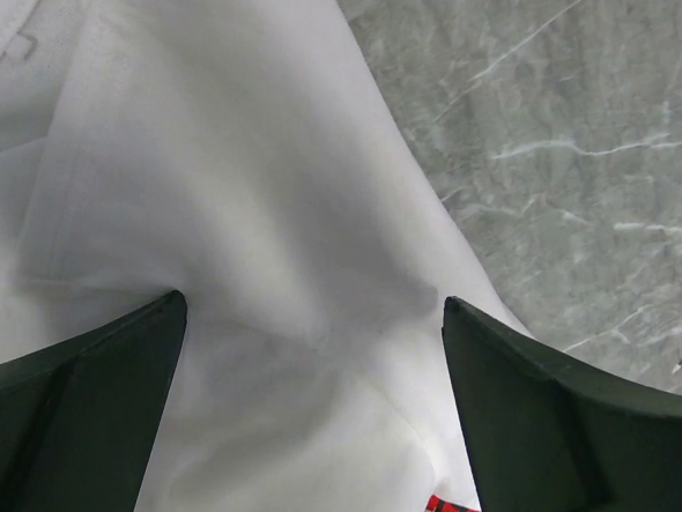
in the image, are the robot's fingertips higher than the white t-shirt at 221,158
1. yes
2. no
2
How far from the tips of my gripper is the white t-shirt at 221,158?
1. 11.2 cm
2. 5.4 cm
2
